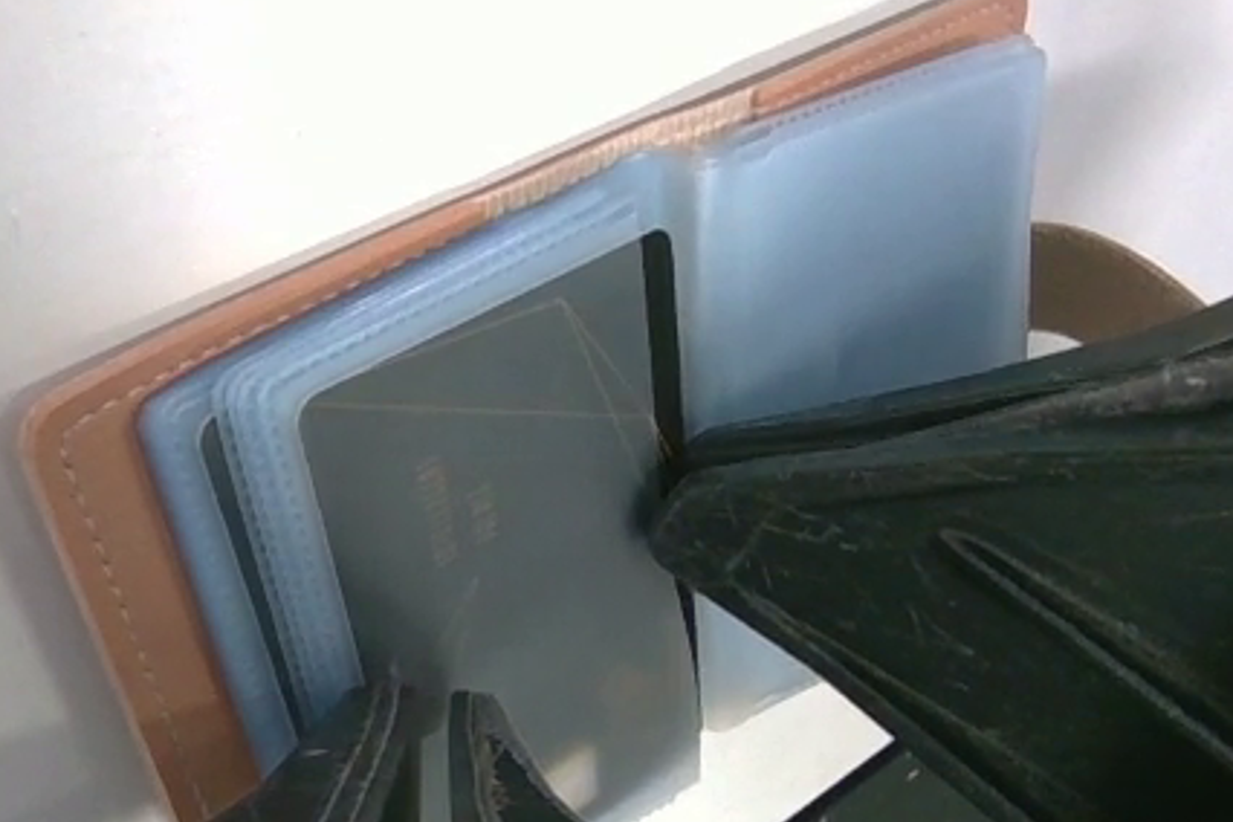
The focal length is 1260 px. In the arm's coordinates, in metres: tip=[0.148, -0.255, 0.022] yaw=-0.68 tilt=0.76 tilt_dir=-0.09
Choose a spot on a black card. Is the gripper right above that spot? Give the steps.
Black card: pixel (490, 447)
Going straight down, the gripper lands at: (351, 649)
Error right in the picture ≈ 0.014 m
Error up in the picture ≈ 0.027 m
Picture right, in the arm's axes = (cos(yaw), sin(yaw)) = (cos(-0.68), sin(-0.68)) = (0.778, -0.629)
Picture up, in the arm's axes = (-sin(yaw), cos(yaw)) = (0.629, 0.778)
Move = error right × picture right + error up × picture up = 0.014 × (0.778, -0.629) + 0.027 × (0.629, 0.778) = (0.028, 0.012) m
New position = tip + move = (0.148, -0.255) + (0.028, 0.012) = (0.176, -0.243) m
Distance to move = √(0.028² + 0.012²) = 0.030 m
Lined up (within 0.02 m)? 0.030 ≥ 0.02, so no
